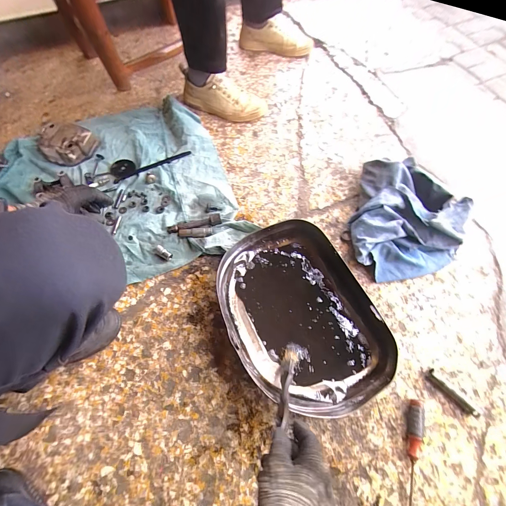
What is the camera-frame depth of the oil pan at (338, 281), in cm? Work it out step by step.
Opposite edges: (241, 239), (358, 409)
True size across the view ~ 41.0 cm
Size in the image = sqrt((358 - 241)**2 + (409 - 239)**2) = 206 px
Focal length ~ 260 px
Distance from the camera = focal length * true size / size in the image = 260 * 41.0 / 206 = 51.7 cm
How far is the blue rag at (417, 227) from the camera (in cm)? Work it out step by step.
Opposite edges: (348, 221), (467, 221)
True size across the view ~ 27.1 cm
Size in the image = 467 - 348 = 119 px
Distance from the camera = focal length * true size / size in the image = 260 * 27.1 / 119 = 59.2 cm
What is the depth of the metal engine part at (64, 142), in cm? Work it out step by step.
Opposite edges: (36, 143), (99, 143)
True size across the view ~ 17.0 cm
Size in the image = 99 - 36 = 63 px
Distance from the camera = focal length * true size / size in the image = 260 * 17.0 / 63 = 70.2 cm
